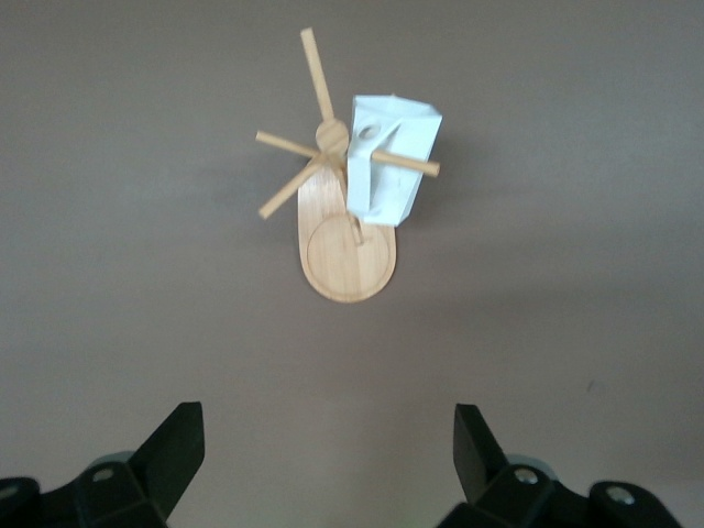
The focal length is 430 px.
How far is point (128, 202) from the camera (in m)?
0.614
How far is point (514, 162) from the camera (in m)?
0.609
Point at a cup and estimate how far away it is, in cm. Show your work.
Location: (385, 187)
Edges: (347, 157), (427, 164)
Apparent span = √((427 − 347)² + (164 − 157)²) = 80 px
Real span ≈ 6.4 cm
Distance = focal length × real span ÷ apparent span = 430 × 6.4 ÷ 80 = 34.4 cm
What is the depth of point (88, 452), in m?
0.666
